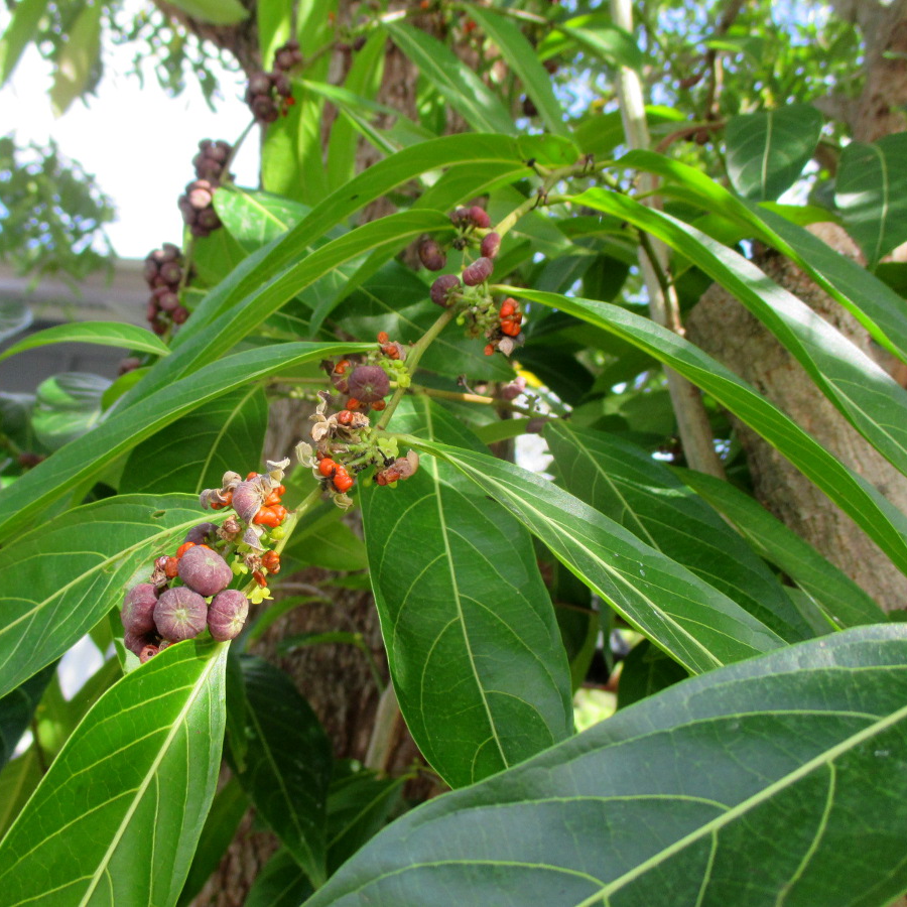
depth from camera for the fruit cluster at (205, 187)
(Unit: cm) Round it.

About 40 cm.

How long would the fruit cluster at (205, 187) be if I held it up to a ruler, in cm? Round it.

close to 4 cm

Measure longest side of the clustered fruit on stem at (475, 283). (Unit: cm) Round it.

4 cm or so.

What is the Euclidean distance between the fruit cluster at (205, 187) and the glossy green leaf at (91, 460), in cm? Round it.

Straight line: 20 cm.

